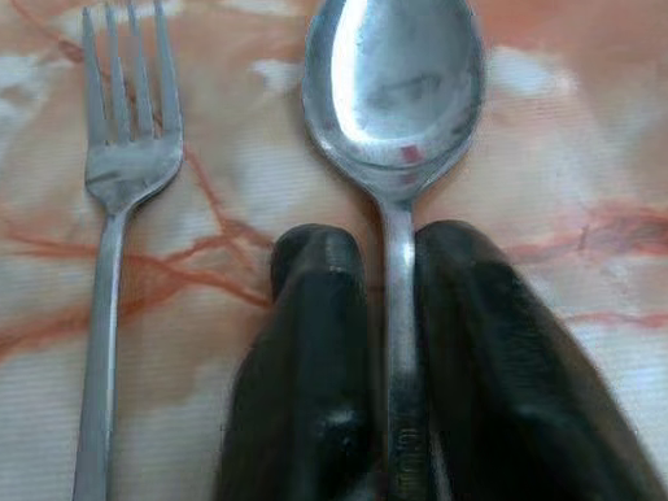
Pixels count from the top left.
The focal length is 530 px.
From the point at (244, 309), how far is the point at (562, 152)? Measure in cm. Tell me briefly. 8.0 centimeters
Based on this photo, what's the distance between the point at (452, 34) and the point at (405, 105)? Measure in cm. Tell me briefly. The distance is about 2.3 centimeters.
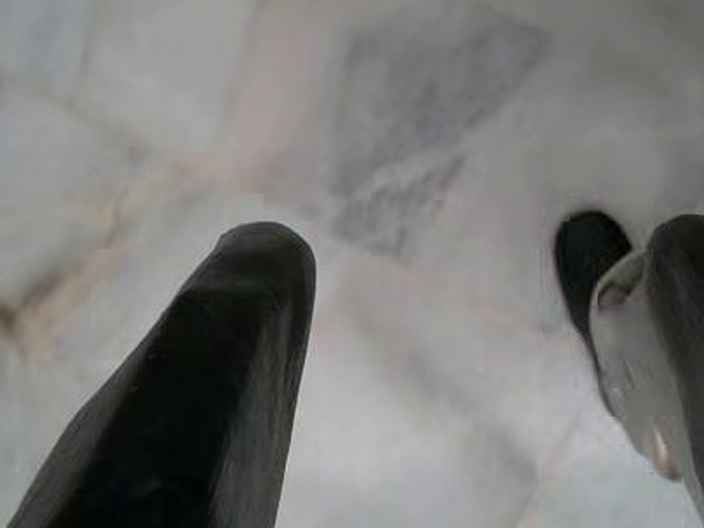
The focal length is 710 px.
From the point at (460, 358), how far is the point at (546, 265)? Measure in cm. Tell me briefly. 11.7 centimeters
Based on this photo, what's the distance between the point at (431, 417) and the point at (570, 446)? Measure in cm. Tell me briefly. The distance is about 13.2 centimeters.
